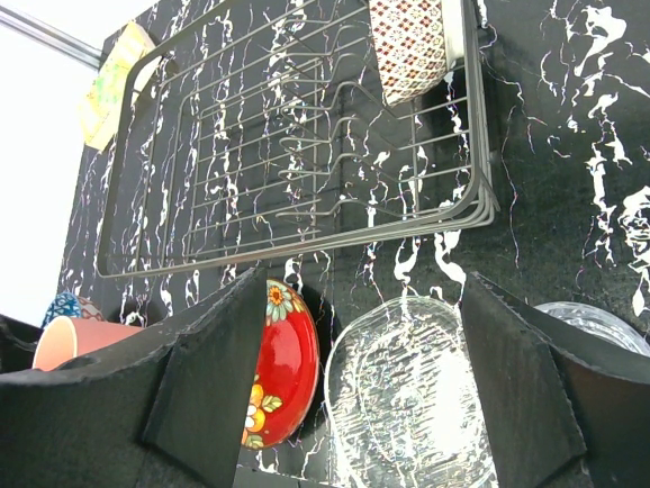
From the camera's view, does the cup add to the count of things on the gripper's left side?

yes

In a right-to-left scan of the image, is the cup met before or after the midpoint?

after

